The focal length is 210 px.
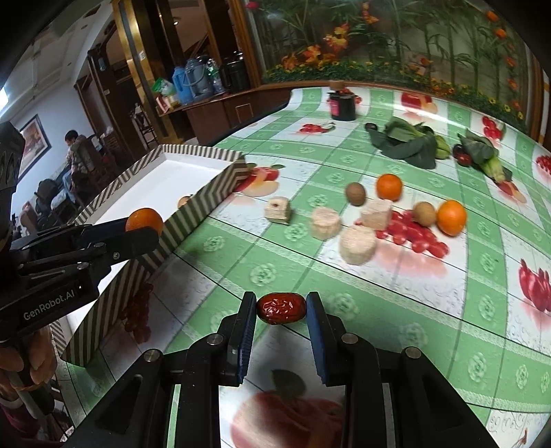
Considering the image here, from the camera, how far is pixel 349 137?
316mm

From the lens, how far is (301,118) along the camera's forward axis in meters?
0.420

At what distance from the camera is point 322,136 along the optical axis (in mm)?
330

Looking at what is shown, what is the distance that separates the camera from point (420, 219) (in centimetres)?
16.2

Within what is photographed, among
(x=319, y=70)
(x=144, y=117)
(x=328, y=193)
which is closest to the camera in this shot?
(x=328, y=193)

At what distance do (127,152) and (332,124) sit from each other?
3.682 m

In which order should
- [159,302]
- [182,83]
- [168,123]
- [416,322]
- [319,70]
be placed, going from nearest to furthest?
[416,322], [159,302], [319,70], [182,83], [168,123]

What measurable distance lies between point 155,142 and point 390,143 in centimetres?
439.2

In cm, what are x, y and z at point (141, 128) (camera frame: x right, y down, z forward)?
(-268.3, -230.7, 310.1)

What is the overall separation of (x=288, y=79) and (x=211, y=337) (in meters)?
1.412

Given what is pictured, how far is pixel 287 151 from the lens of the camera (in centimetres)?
30.9

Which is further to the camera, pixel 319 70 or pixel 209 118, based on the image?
pixel 209 118

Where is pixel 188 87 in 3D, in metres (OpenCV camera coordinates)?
(-0.649, -1.165, 1.142)

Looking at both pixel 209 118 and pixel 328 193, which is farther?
pixel 209 118

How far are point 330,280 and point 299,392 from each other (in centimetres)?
8.6

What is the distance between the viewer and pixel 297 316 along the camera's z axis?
111 mm

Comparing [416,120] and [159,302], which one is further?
[416,120]

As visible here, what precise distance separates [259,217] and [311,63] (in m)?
1.231

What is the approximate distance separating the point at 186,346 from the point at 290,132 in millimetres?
385

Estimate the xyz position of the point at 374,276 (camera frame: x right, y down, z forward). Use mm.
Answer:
(75, 24, 152)

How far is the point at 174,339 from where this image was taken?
0.475ft

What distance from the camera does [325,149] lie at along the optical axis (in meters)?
0.294

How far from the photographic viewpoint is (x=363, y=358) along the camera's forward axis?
0.064 m
